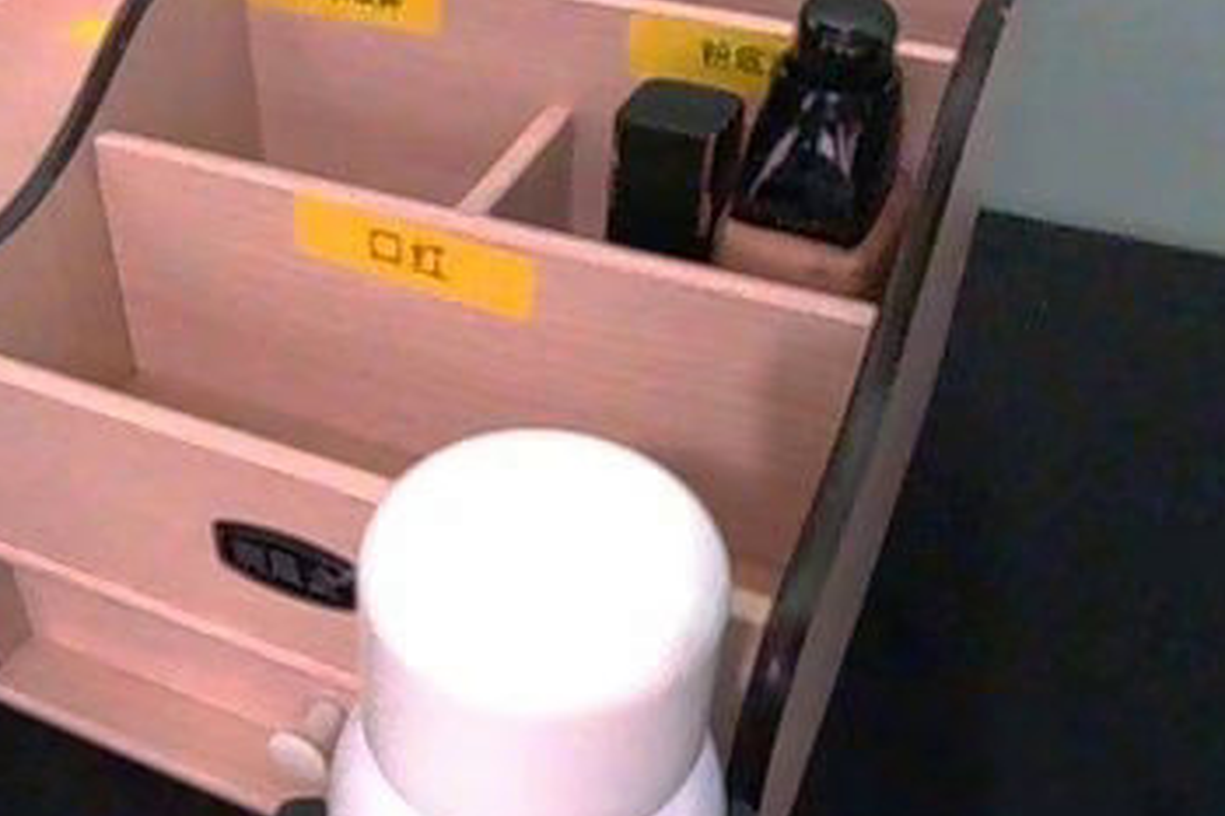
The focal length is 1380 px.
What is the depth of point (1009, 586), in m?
0.322
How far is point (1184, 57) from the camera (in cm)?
40.3
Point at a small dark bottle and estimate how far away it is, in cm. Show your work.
Location: (817, 176)
Endpoints: (768, 96), (900, 129)
Apparent size = √((900 − 768)² + (129 − 96)²) = 136 px
True size ≈ 2.4 cm
Depth = focal length × true size ÷ apparent size = 1380 × 2.4 ÷ 136 = 24.4 cm
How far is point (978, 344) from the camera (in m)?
0.395
